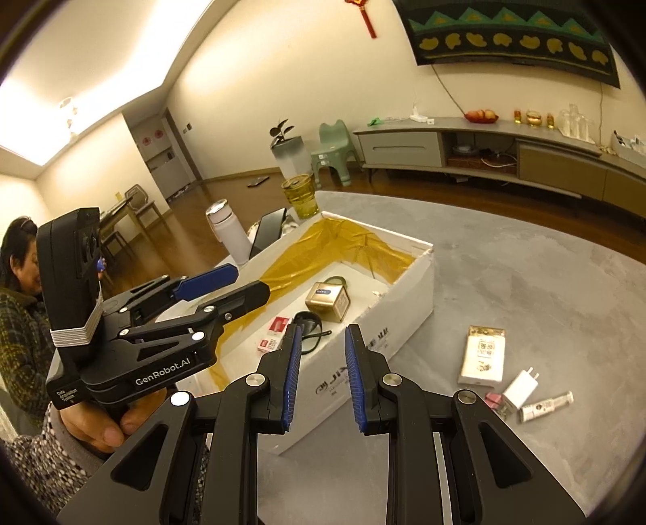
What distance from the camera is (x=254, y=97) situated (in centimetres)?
239.9

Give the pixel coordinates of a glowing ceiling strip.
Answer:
(101,97)

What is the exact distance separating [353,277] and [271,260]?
0.502ft

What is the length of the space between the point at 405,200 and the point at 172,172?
19.942 ft

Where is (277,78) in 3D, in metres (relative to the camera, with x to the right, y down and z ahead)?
(-0.437, -1.963, 2.011)

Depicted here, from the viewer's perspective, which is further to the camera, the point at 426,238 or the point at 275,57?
the point at 275,57

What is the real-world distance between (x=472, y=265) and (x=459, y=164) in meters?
1.28

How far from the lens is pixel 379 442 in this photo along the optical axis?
0.23 metres

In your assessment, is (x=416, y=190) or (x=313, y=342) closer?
(x=313, y=342)

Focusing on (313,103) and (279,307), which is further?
(313,103)

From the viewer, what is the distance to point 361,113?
178.9 centimetres

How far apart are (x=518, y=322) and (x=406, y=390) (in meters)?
0.32

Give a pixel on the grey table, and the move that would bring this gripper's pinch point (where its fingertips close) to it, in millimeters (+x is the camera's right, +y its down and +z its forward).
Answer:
(524,282), offset (335, -11, 176)

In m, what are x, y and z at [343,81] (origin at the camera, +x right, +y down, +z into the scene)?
(0.203, -1.553, 1.656)

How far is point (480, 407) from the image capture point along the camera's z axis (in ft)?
0.19

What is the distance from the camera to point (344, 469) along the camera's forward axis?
8.41 inches

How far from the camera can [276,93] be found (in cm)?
217.0

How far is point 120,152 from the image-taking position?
290.9cm

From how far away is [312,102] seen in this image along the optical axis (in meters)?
2.01
